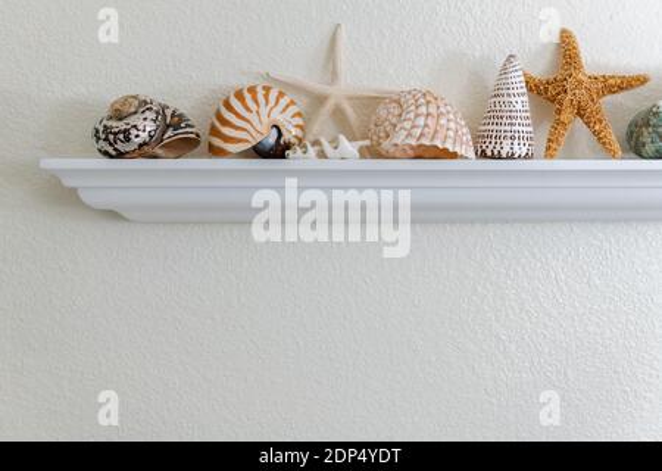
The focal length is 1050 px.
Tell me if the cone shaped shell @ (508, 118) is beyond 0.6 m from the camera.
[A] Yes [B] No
A
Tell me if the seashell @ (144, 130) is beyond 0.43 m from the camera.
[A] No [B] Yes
B
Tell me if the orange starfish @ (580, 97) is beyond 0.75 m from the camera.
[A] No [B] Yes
B
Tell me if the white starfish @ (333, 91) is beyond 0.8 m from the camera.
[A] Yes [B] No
A
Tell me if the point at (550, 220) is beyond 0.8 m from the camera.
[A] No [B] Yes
B
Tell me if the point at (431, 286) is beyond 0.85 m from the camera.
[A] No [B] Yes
B
